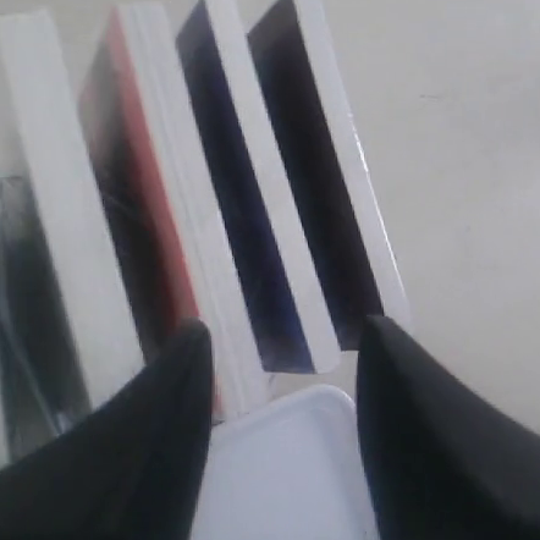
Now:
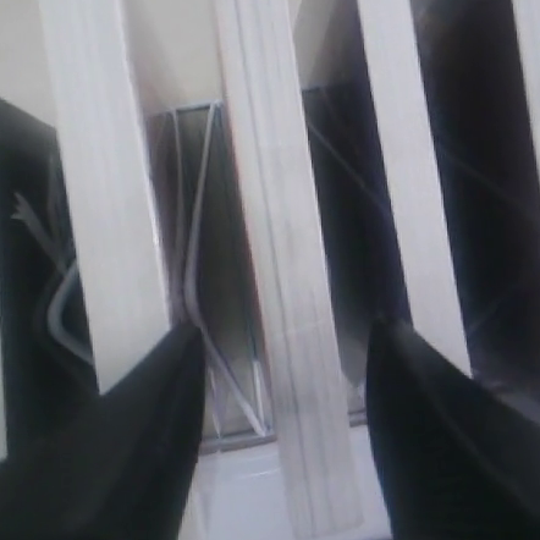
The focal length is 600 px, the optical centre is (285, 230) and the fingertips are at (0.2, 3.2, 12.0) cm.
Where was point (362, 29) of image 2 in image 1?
[227, 83]
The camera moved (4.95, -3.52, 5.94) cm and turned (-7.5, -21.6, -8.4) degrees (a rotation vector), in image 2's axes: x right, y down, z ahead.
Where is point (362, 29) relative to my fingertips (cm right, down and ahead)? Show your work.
In image 1: (227, 83)
Lens distortion: small
Without the rotation = (227, 83) rotated by (7.5, 21.6, 8.4) degrees = (491, -3)
Shift in x = 491 − 362 = 129 px
Pixels from centre = 491 − 285 = 206 px
Depth = (focal length × move right − pixels from centre × move ahead) ÷ shift = (600 × 4.95 − 206 × 5.94) ÷ 129 = (2970 − 1223.64) ÷ 129 = 1746.36 ÷ 129 = 13.5 cm
Right of the camera = (x − centre x) × depth ÷ focal length = (362 − 285) × 13.5 ÷ 600 = 1.7 cm
Down from the camera = (y − centre y) × depth ÷ focal length = (29 − 230) × 13.5 ÷ 600 = -4.5 cm
From the fingertips = (right, down, depth) − fingertips = (1.7, -4.5, 13.5) − (0.2, 3.2, 12.0) = (1.5, -7.7, 1.5) cm
Is that point where the fingertips would close? no
